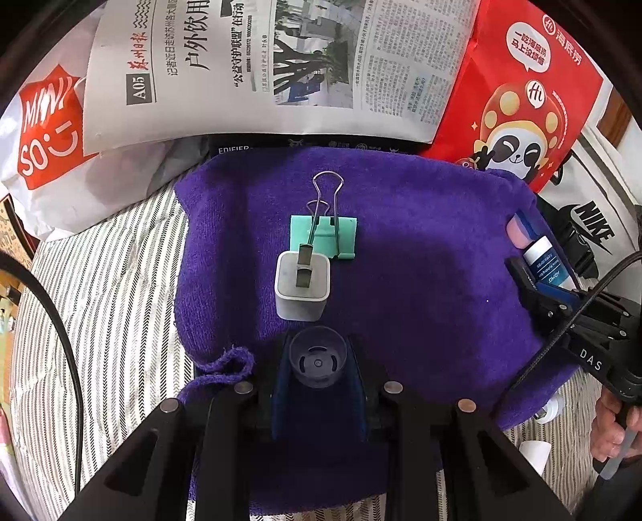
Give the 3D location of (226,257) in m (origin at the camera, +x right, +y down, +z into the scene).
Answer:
(-0.047, -0.011, 0.123)

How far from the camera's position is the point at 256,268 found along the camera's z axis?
146mm

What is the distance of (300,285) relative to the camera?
0.374ft

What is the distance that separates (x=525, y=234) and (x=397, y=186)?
0.479 ft

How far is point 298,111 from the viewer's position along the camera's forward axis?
5.37 inches

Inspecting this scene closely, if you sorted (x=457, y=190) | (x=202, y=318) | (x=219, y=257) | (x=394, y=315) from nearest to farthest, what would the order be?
(x=202, y=318) → (x=219, y=257) → (x=394, y=315) → (x=457, y=190)

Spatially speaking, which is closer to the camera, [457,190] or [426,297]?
[426,297]

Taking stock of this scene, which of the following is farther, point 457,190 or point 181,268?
point 457,190

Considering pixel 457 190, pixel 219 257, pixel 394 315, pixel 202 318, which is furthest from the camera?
pixel 457 190

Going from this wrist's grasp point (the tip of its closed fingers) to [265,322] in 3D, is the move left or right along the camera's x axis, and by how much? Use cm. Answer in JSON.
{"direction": "left", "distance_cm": 2.8}

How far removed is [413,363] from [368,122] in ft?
0.572

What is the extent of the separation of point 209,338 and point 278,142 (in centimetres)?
14.6

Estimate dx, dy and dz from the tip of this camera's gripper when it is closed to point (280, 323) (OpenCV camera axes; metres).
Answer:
(-0.020, -0.010, 0.002)

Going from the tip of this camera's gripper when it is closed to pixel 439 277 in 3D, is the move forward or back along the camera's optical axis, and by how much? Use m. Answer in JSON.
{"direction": "forward", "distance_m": 0.031}

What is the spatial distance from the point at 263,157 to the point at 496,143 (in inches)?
9.22

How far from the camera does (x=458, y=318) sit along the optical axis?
0.147 meters

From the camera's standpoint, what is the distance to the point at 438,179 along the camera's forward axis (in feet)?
0.633

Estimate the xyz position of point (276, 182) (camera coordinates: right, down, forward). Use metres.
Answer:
(-0.029, -0.069, 0.167)

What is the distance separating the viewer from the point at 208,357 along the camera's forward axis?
8.7cm

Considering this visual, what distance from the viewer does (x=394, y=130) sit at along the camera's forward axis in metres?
0.174

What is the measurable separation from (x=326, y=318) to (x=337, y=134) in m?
0.136

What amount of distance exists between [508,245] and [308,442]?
247 mm

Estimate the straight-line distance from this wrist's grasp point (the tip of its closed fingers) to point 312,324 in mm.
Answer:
10

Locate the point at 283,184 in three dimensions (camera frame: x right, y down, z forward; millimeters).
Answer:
(-24, -67, 168)

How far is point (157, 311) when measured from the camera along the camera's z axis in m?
0.132

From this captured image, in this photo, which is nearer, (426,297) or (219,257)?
(219,257)

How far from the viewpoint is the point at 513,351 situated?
5.42 inches
